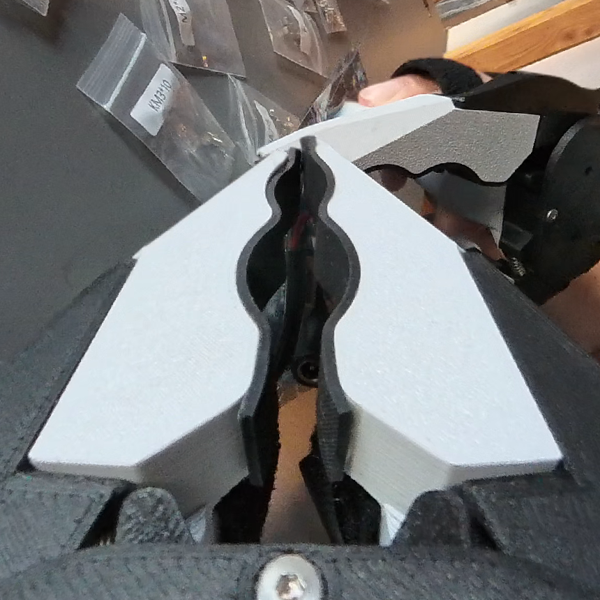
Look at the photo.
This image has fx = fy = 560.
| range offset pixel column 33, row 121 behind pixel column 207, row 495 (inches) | 2.1 |
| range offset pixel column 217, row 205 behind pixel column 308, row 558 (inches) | 1.9 |
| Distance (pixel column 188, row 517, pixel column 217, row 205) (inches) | 2.1 |
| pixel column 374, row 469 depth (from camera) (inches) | 3.0 |
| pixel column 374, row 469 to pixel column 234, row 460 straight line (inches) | 0.7 |
